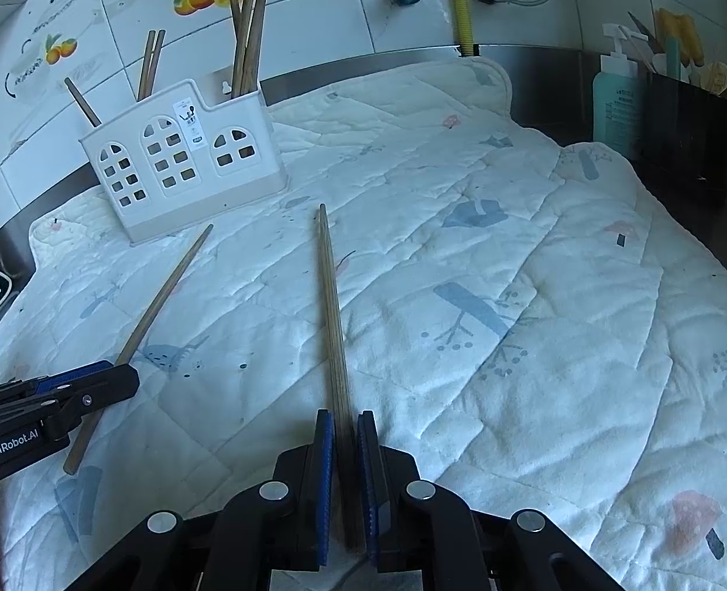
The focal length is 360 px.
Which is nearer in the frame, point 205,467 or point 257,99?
point 205,467

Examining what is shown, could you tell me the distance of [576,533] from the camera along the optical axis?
0.076m

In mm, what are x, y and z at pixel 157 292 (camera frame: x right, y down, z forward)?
(-155, -5, 241)

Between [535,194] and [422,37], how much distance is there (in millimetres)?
314

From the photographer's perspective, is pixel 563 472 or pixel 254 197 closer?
pixel 563 472

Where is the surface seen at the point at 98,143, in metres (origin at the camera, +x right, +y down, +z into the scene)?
(-0.261, -0.162, 0.267)

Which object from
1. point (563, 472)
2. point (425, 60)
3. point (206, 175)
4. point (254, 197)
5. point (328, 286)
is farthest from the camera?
point (425, 60)

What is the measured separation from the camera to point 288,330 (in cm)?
17.6

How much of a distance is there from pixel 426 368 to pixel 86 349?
23.7cm

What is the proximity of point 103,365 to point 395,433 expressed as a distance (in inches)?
6.90

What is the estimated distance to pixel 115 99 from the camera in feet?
1.227

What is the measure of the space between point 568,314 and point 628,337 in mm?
31

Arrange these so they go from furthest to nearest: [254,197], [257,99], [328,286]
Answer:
1. [254,197]
2. [257,99]
3. [328,286]

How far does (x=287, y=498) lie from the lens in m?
0.068

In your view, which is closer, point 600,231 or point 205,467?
point 205,467

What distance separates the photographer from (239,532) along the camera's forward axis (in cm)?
5.6

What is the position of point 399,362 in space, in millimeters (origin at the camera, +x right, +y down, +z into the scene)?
(15, 27, 145)

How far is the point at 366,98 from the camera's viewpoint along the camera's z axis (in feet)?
1.319

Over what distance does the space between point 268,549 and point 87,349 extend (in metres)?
0.235

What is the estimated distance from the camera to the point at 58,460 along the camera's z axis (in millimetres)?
129

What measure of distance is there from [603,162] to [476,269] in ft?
0.605

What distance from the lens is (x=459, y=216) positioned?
0.750ft

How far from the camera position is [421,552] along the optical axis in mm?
58
